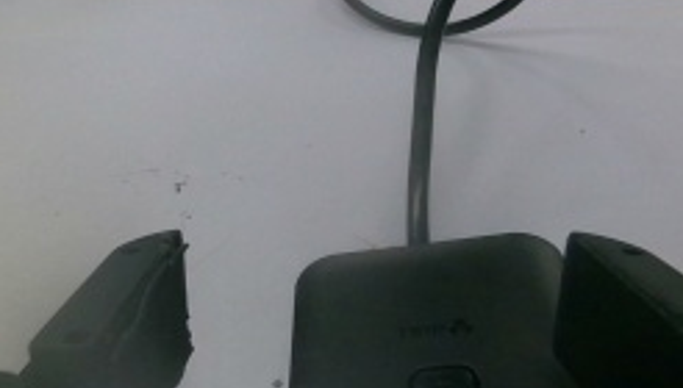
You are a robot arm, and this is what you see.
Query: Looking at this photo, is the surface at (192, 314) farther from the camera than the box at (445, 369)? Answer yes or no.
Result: Yes
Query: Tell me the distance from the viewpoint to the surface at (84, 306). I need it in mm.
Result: 77 mm
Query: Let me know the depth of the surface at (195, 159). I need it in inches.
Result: 11.5 in
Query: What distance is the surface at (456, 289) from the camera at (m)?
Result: 0.127 m
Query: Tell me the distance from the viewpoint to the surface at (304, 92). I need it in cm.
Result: 32.4 cm
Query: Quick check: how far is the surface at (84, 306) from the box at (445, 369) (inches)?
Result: 2.6 in
